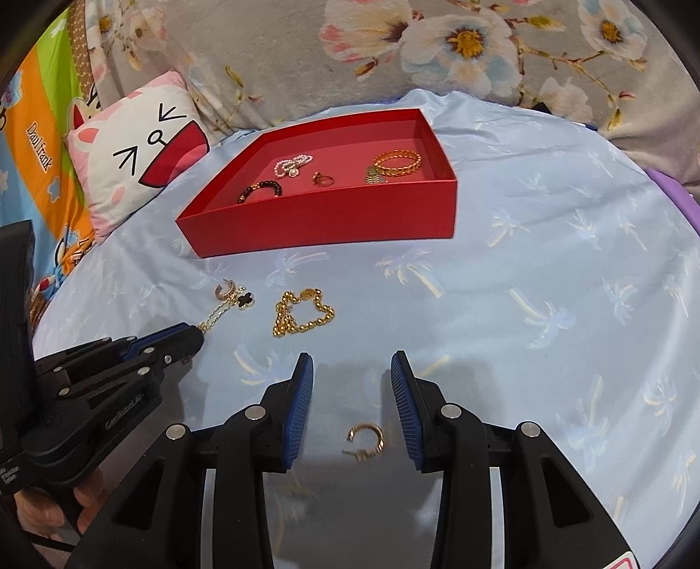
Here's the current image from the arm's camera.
Operator: depth from camera for the red tray at [333, 223]
Robot: about 198 millimeters
Operator: Which is the far one, point [271, 476] or point [520, 201]?
Robot: point [520, 201]
Operator: Is point [177, 284] further away from the camera than point [236, 206]?
Robot: yes
